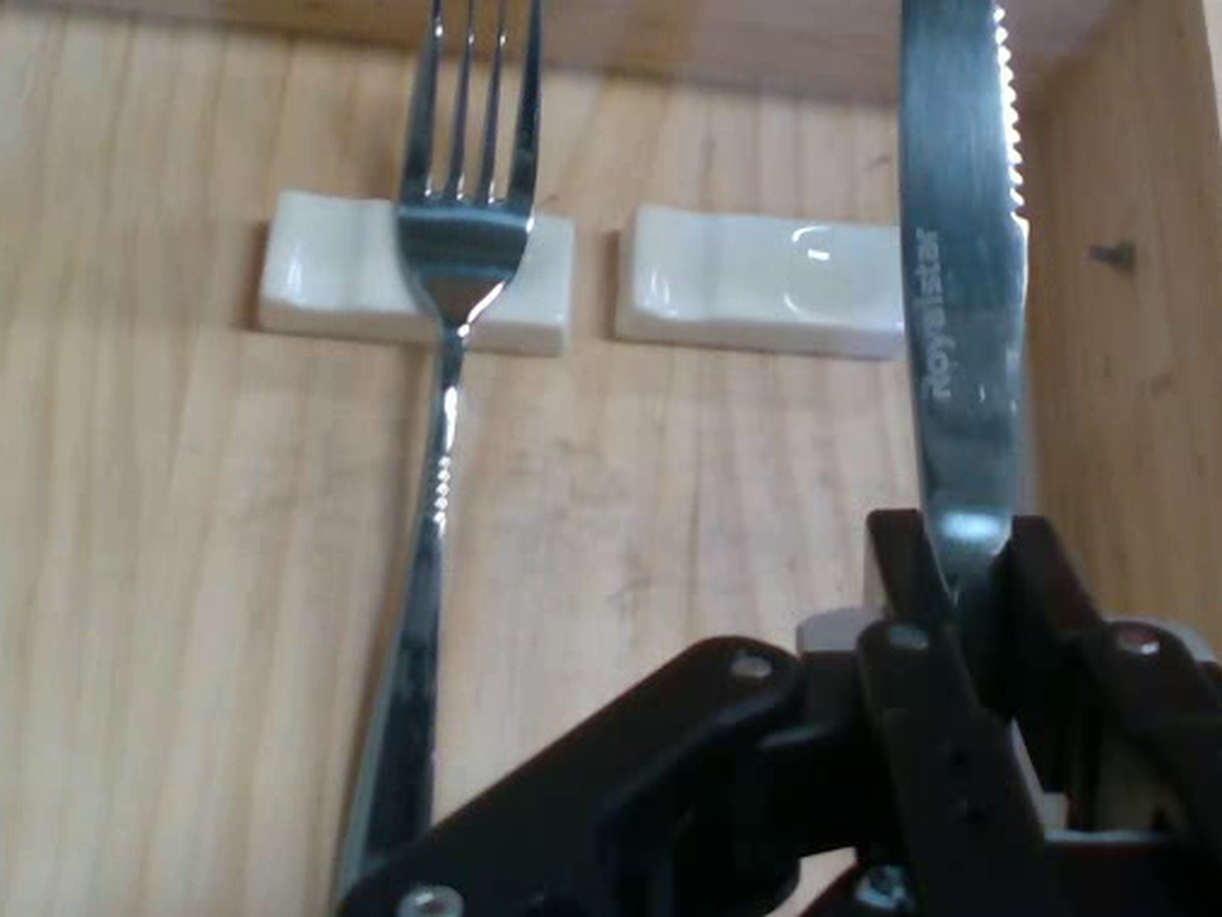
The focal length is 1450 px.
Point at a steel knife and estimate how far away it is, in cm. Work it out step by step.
Location: (956, 193)
Endpoints: (900, 232), (1025, 231)
Span in the image = √((1025 − 900)² + (232 − 231)²) = 125 px
True span ≈ 1.5 cm
Distance = focal length × true span ÷ span in the image = 1450 × 1.5 ÷ 125 = 17.4 cm
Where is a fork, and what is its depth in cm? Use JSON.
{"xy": [453, 340], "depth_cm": 35.5}
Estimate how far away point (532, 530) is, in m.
0.354
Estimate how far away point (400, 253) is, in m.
0.357
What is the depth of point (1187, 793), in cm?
10.8
